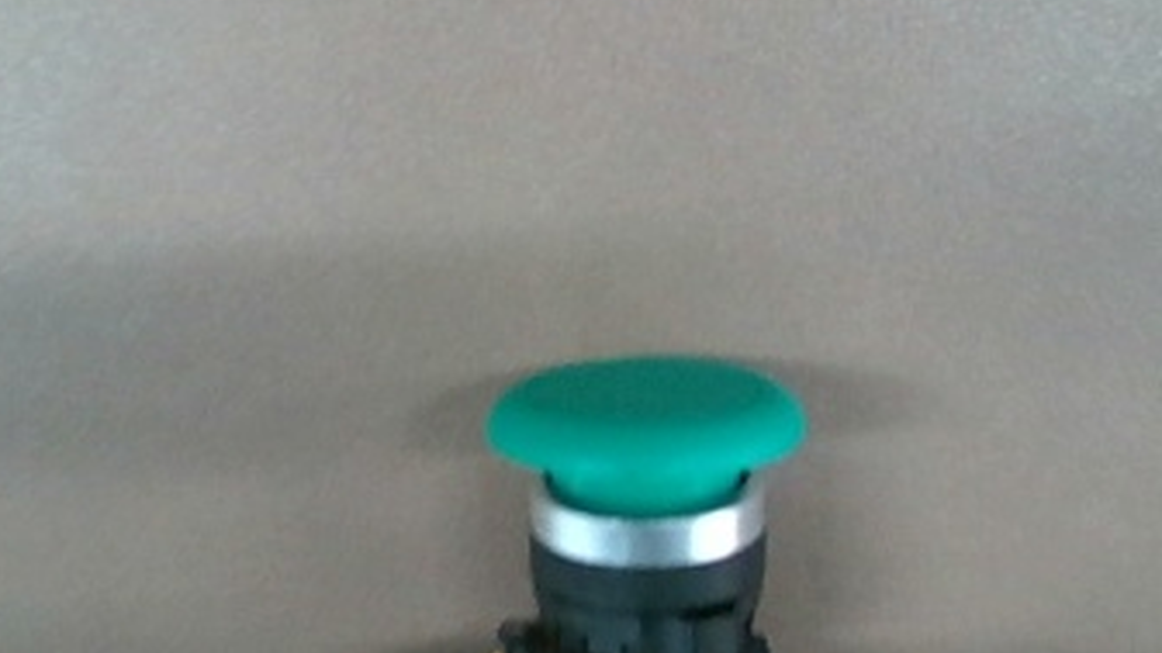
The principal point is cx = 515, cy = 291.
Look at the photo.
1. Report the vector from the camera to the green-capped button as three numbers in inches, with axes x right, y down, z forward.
(0.5, 0.7, 6.4)
